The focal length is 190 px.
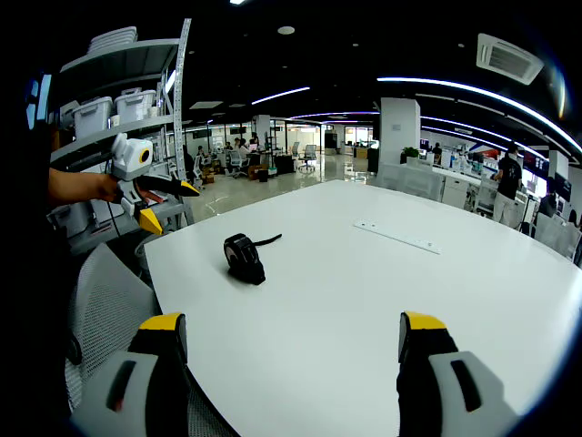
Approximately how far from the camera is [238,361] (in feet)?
0.695

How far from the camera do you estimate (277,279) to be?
1.258ft

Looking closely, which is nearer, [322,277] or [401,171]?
[322,277]

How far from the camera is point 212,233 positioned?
0.579m

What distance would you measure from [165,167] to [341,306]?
1.272 metres

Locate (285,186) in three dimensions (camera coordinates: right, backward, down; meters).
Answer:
(-0.197, -4.152, -0.854)

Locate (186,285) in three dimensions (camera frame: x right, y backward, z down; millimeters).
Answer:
(-232, -356, 130)

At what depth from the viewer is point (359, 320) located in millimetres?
274

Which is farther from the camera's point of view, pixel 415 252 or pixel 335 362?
pixel 415 252

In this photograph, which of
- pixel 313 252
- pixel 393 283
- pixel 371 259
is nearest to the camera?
pixel 393 283

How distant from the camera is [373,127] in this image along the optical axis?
4.923 m

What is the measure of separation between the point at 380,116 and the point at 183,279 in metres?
5.837

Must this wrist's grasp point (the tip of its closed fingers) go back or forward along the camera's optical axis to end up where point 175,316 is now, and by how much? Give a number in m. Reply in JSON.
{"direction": "back", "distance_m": 0.035}

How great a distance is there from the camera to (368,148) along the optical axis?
5154 millimetres

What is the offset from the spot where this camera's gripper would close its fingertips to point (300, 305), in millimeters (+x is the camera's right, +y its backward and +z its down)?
(7, -190, 78)

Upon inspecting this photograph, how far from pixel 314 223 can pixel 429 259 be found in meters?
0.375

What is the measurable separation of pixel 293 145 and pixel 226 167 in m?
2.139

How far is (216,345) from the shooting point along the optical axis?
23.4 centimetres

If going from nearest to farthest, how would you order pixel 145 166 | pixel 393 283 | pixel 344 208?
pixel 145 166 < pixel 393 283 < pixel 344 208

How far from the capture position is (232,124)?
215.20 inches

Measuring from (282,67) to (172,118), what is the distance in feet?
11.672

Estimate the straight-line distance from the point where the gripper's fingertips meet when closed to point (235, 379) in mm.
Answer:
175

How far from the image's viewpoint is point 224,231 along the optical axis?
23.09 inches

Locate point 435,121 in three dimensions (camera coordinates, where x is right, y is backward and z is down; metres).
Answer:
(4.574, -4.297, -3.361)

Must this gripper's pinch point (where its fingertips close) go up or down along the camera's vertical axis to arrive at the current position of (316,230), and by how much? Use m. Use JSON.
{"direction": "up", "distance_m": 0.045}

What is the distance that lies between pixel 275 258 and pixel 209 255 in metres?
0.176

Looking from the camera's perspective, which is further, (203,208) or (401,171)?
(203,208)
